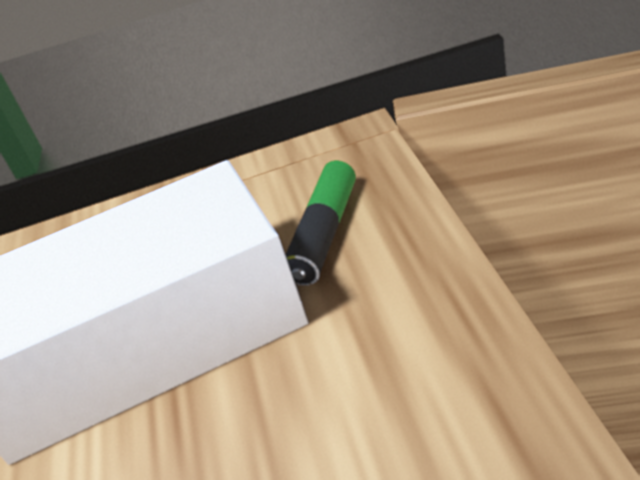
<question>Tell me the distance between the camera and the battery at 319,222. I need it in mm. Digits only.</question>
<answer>203</answer>
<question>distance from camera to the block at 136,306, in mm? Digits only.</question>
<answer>165</answer>
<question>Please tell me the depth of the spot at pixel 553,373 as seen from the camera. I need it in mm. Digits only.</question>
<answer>160</answer>
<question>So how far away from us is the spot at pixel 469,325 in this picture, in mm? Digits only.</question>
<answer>176</answer>
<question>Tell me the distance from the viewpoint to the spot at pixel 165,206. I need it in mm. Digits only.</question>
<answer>188</answer>
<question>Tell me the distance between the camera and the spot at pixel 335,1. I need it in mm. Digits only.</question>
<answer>4065</answer>
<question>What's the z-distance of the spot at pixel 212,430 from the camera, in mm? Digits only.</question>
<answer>169</answer>
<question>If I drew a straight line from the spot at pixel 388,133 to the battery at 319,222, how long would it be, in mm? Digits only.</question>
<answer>60</answer>
